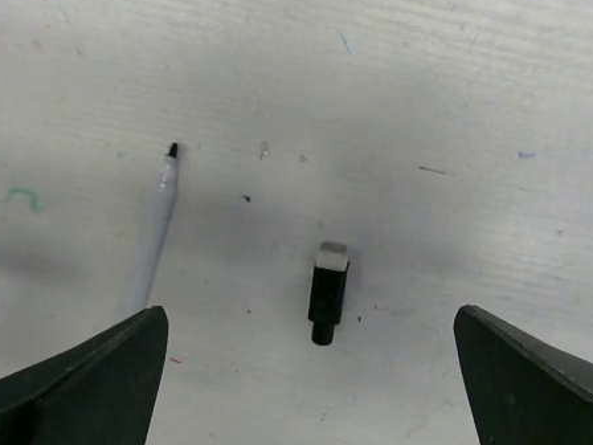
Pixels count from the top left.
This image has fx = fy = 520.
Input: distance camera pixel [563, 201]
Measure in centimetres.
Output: 18.2 centimetres.
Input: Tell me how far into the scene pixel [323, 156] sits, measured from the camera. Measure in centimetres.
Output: 19.4 centimetres.
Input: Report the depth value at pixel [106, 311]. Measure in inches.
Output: 9.1 inches.
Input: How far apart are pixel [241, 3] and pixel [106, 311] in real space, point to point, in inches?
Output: 5.5 inches.
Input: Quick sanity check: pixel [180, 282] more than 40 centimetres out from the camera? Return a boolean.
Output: False
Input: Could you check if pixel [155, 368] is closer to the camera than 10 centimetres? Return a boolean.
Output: False
